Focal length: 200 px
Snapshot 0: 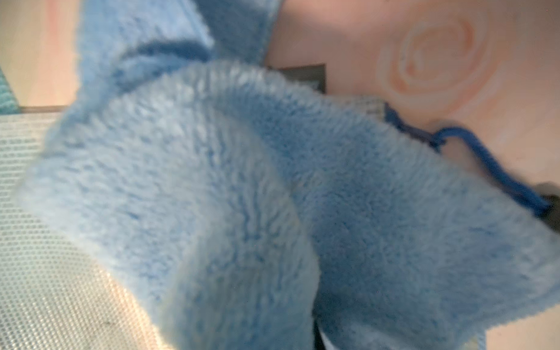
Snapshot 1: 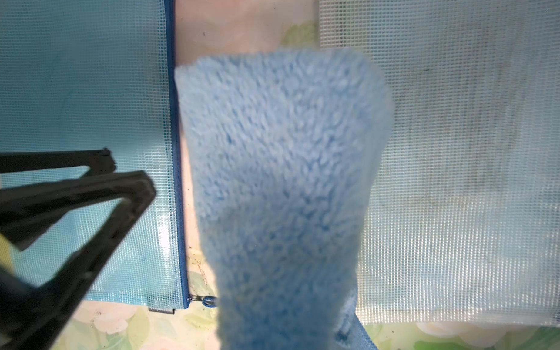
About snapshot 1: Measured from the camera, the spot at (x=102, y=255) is 9 cm away.
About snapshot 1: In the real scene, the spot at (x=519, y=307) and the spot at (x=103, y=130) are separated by 48 cm, point to point.
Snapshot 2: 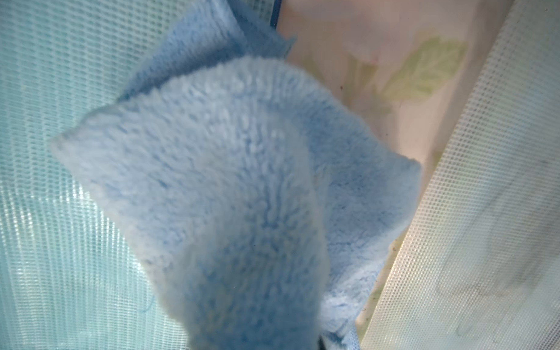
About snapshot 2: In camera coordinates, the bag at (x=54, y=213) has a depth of 13 cm.
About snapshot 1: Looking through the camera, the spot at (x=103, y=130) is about 23 cm away.
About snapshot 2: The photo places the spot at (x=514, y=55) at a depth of 13 cm.
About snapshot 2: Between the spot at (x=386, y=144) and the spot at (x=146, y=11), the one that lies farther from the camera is the spot at (x=386, y=144).
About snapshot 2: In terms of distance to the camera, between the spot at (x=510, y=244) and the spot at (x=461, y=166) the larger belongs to the spot at (x=510, y=244).
